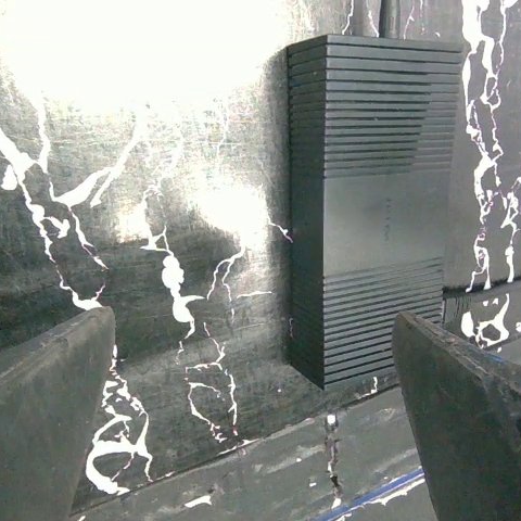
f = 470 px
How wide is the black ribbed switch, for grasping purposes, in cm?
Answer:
6.8
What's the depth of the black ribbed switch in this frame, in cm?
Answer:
17.5
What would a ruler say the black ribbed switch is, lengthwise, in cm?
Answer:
13.7
